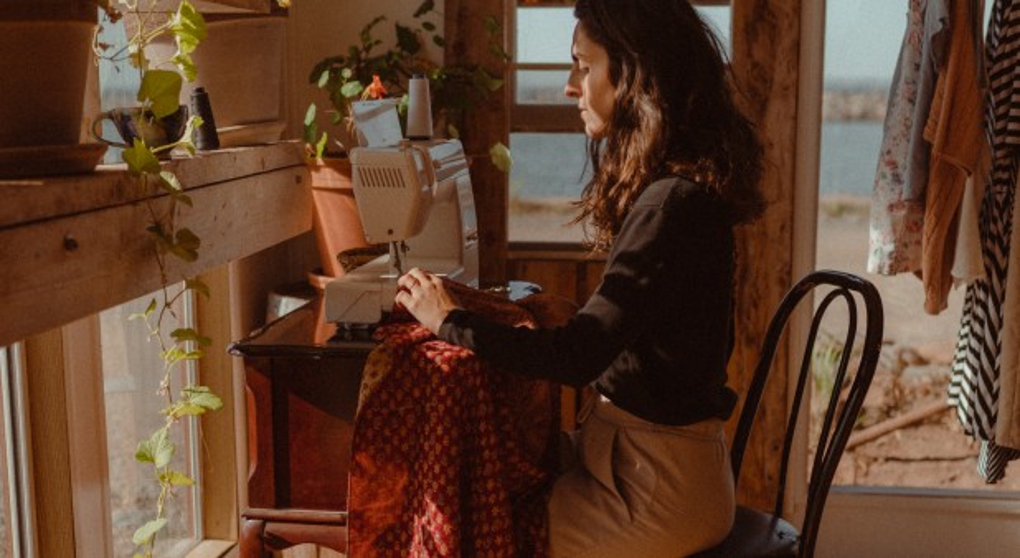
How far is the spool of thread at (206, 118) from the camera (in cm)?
214.1
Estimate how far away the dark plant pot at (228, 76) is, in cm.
232.4
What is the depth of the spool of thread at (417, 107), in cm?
227.7
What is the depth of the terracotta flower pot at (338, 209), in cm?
263.5
